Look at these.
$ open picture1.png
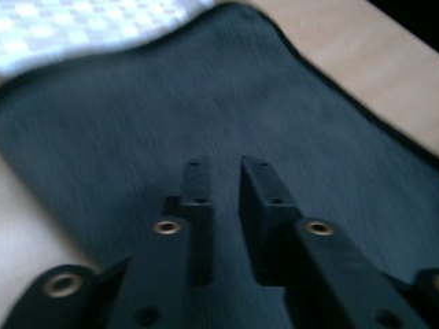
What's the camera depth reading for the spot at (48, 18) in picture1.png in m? 0.159 m.
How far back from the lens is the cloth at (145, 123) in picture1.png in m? 0.134 m.
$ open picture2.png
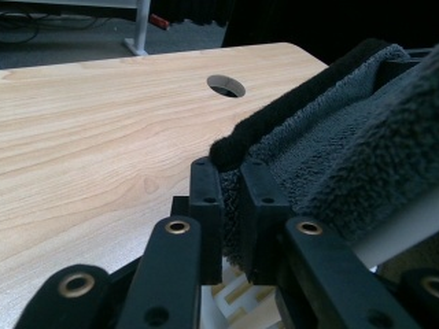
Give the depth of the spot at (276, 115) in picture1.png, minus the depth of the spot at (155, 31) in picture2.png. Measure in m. -1.773 m.
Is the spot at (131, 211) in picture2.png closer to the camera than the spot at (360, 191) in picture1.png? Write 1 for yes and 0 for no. 0
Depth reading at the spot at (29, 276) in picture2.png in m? 0.152 m.
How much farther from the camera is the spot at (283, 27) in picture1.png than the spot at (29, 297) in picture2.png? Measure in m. 0.131 m.
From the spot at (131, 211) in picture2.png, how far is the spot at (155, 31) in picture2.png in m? 2.014 m.
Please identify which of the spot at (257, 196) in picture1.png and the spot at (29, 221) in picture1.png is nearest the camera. The spot at (257, 196) in picture1.png.
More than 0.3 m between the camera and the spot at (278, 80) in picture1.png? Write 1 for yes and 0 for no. 0
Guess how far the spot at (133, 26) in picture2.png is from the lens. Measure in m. 1.869 m.
